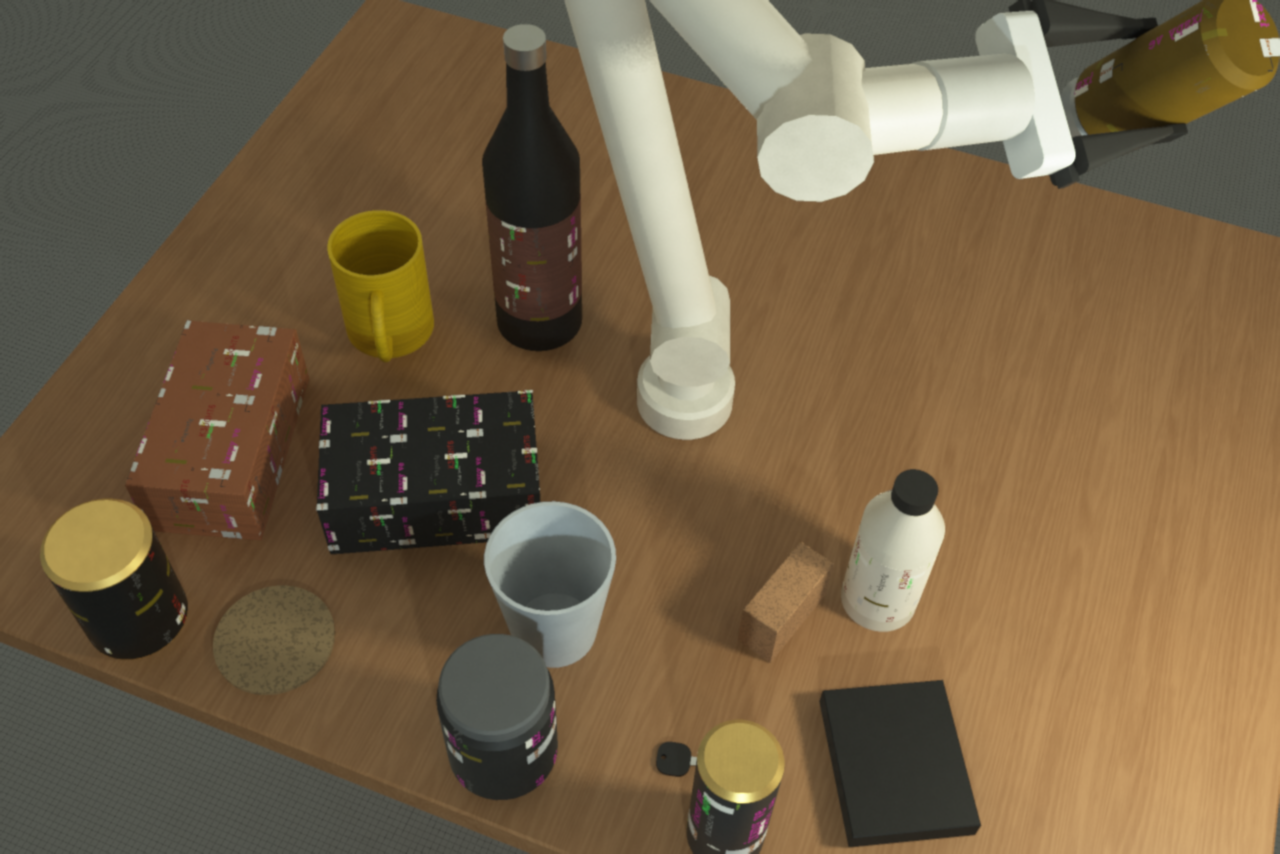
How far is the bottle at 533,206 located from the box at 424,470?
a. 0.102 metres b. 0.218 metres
b
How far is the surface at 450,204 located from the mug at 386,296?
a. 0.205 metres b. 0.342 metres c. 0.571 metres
a
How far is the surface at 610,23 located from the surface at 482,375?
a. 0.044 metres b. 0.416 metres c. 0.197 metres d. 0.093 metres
b
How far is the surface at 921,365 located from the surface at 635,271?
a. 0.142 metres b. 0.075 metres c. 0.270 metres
c
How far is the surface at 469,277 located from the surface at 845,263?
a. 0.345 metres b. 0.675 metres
a
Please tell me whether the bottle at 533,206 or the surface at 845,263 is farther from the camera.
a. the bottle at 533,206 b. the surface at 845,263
b
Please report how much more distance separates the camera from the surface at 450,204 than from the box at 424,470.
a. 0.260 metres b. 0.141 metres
a
